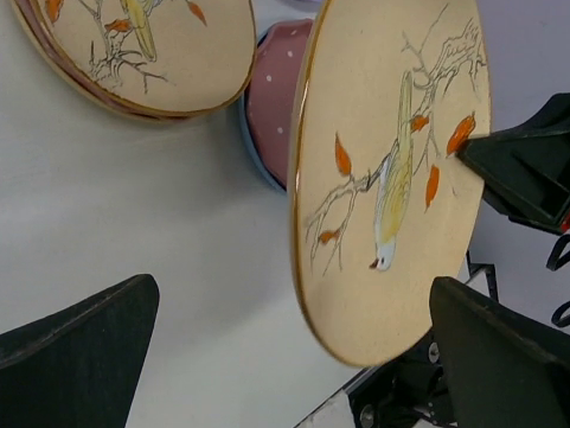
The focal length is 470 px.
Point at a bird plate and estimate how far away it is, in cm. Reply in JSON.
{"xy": [142, 21], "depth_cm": 34.7}
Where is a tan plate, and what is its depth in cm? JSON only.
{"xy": [395, 75], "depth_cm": 21.2}
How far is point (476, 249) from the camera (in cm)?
82.1
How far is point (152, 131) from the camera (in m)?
0.388
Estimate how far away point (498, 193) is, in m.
0.302
